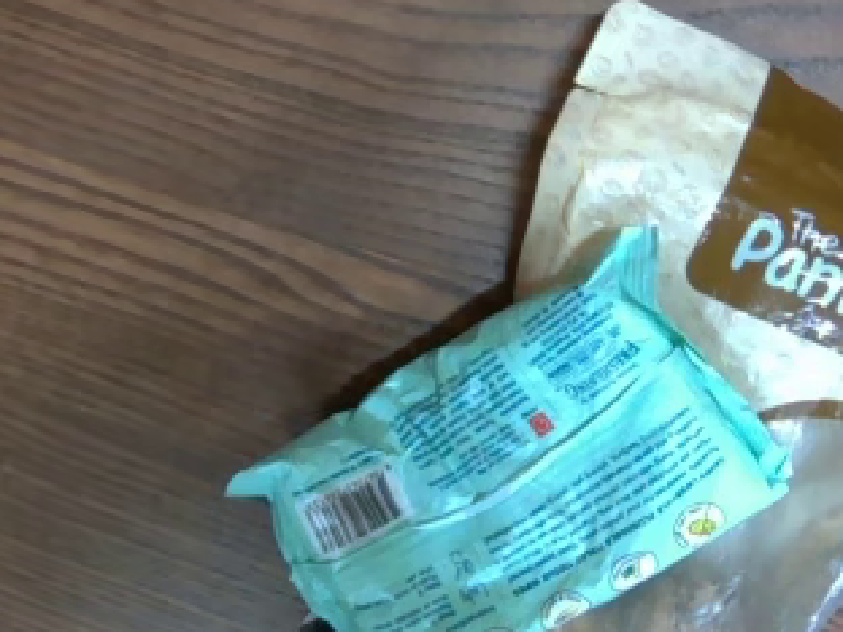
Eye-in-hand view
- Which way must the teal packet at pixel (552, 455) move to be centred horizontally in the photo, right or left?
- Left
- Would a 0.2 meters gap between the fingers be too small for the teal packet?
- No
